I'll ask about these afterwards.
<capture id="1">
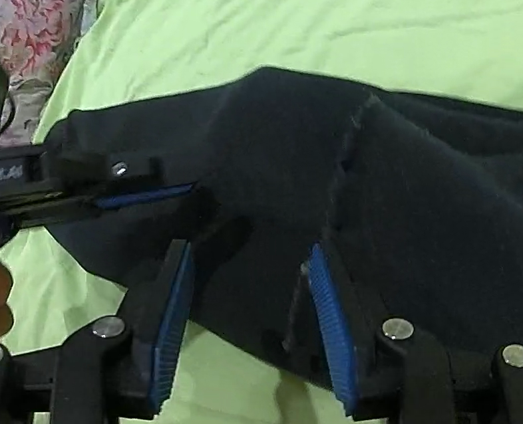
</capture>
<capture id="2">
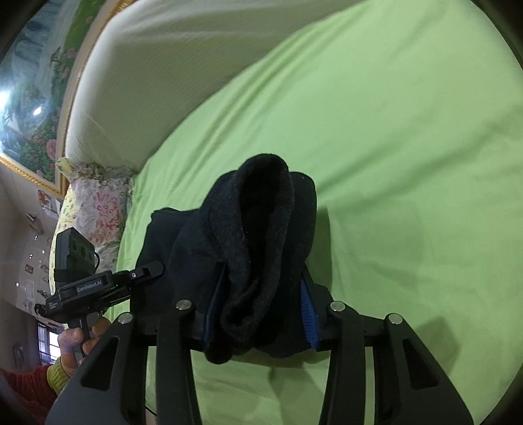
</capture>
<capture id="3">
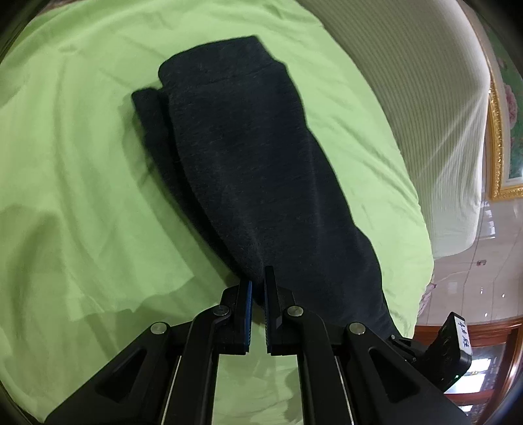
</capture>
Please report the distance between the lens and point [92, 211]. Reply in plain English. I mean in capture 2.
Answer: It's 0.489 m away.
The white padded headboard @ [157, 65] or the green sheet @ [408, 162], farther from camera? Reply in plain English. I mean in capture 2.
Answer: The farther one is the white padded headboard.
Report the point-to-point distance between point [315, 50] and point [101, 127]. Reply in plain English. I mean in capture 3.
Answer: They're about 0.306 m apart.
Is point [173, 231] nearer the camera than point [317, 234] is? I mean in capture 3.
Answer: Yes
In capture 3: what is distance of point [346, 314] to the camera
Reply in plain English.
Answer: About 0.191 m.
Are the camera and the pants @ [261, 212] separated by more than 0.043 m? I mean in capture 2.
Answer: Yes
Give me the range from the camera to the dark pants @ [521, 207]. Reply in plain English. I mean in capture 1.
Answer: About 0.136 m from the camera.
